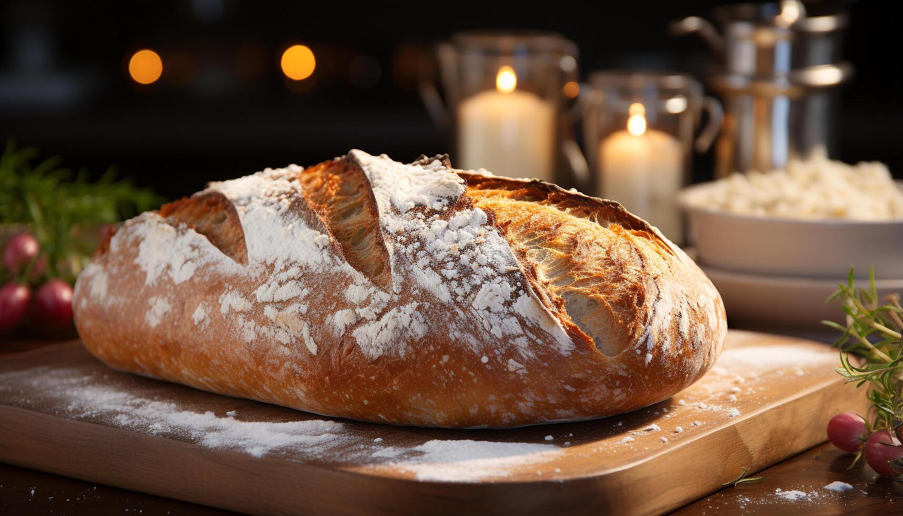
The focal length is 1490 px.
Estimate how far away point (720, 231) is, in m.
0.876
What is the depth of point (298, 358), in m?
0.736
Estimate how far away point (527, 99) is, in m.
1.076
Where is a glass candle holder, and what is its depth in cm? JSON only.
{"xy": [646, 140], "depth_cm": 104.0}
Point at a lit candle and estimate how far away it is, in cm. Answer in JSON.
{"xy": [644, 171], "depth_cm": 104.3}
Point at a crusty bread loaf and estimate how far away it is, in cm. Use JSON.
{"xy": [404, 296], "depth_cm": 72.4}
